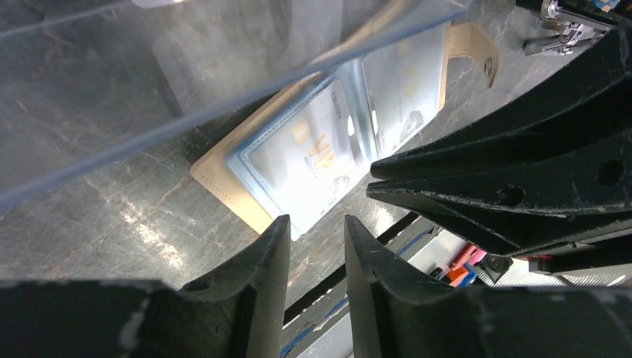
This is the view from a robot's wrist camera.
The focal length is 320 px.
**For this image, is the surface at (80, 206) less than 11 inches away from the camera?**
yes

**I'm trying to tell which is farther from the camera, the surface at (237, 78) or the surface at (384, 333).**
the surface at (237, 78)

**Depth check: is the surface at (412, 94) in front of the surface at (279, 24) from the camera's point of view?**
no

